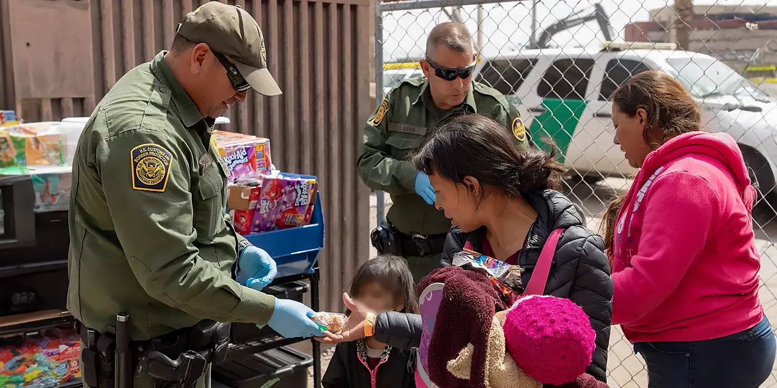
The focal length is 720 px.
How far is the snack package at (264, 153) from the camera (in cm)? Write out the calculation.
Edge pixels: (263, 138), (264, 174)
Physical size: about 17.2 cm
Apparent size = sqrt((264 - 263)^2 + (174 - 138)^2) = 36 px
Distance from the camera = focal length * physical size / apparent size = 720 * 17.2 / 36 = 344.0 cm
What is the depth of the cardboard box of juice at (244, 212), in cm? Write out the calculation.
Edge pixels: (245, 184), (242, 234)
Physical size: about 22.5 cm
Apparent size = sqrt((245 - 242)^2 + (234 - 184)^2) = 50 px
Distance from the camera = focal length * physical size / apparent size = 720 * 22.5 / 50 = 324.0 cm
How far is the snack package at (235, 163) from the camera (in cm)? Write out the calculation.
Edge pixels: (235, 144), (235, 182)
Physical size: about 17.5 cm
Apparent size = 182 - 144 = 38 px
Distance from the camera = focal length * physical size / apparent size = 720 * 17.5 / 38 = 331.6 cm
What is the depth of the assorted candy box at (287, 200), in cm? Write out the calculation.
Edge pixels: (250, 231), (314, 177)
Physical size: about 39.0 cm
Apparent size = sqrt((314 - 250)^2 + (231 - 177)^2) = 84 px
Distance from the camera = focal length * physical size / apparent size = 720 * 39.0 / 84 = 334.3 cm
